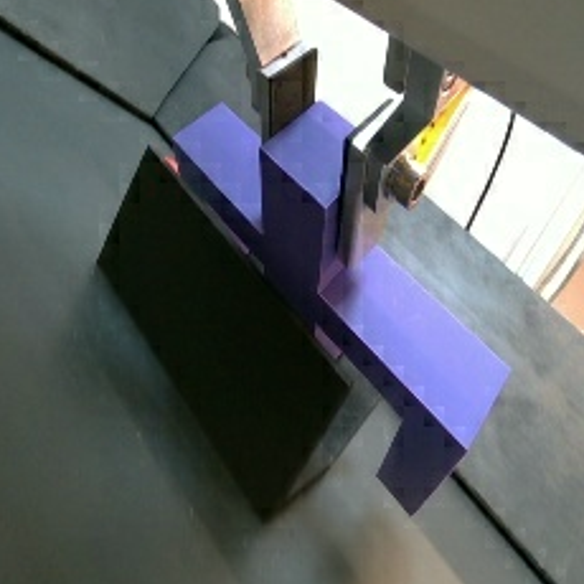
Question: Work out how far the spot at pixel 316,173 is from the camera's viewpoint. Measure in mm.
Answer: 128 mm

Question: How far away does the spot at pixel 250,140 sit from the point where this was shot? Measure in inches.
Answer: 7.3 in

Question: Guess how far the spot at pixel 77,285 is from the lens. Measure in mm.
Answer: 162 mm

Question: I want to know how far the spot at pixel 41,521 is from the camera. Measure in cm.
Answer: 9.0 cm

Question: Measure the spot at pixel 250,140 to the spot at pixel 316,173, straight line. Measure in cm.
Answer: 6.8 cm

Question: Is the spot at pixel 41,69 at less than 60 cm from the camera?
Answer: yes

